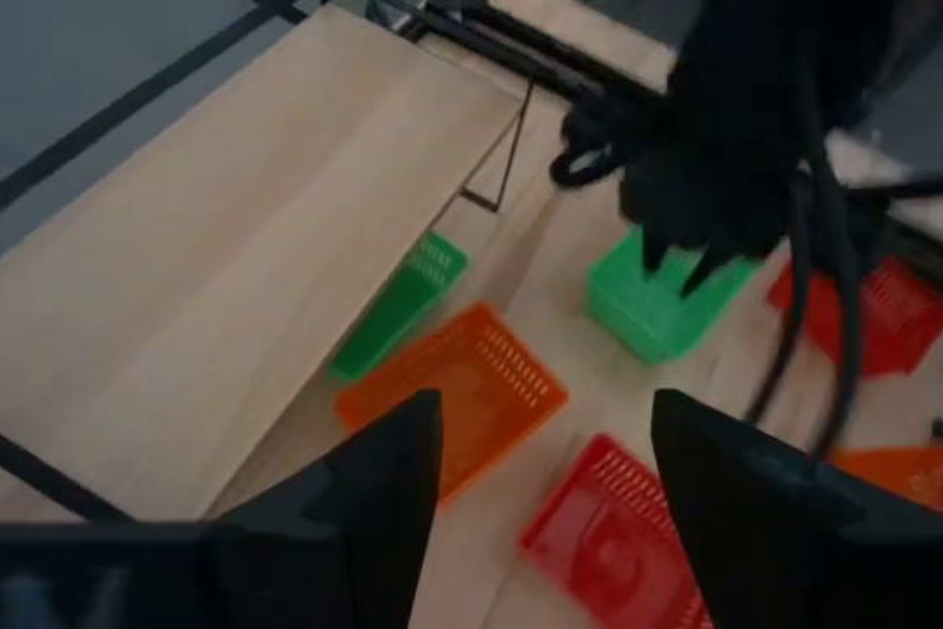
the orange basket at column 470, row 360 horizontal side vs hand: left
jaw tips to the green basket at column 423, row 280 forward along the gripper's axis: 15.9 inches
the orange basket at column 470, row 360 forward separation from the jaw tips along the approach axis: 14.6 inches
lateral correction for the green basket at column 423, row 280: left
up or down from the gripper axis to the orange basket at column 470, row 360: down
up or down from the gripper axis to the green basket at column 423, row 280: down
